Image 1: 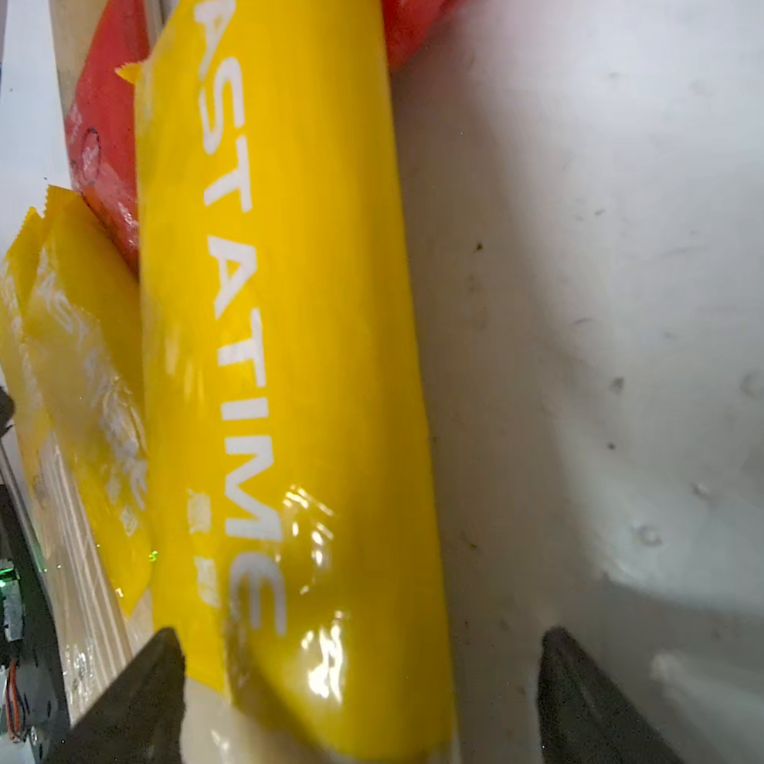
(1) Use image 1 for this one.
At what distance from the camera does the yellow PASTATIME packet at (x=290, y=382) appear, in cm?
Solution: 8.8
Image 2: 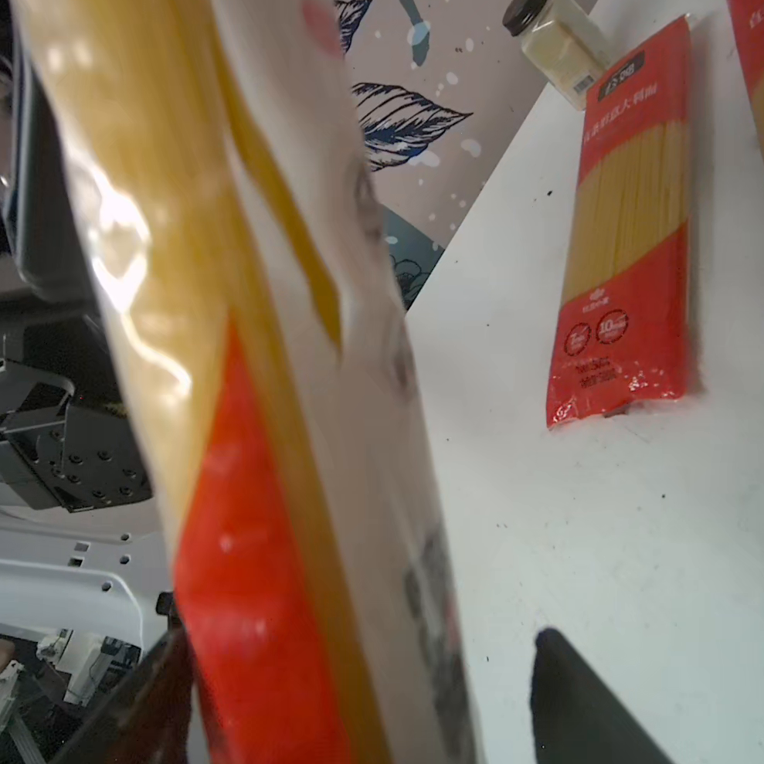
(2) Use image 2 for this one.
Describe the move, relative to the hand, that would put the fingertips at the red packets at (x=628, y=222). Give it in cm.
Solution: right: 17.3, then up: 1.0, then forward: 26.7
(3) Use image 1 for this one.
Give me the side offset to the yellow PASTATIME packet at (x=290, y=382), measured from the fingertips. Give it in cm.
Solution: left: 1.1
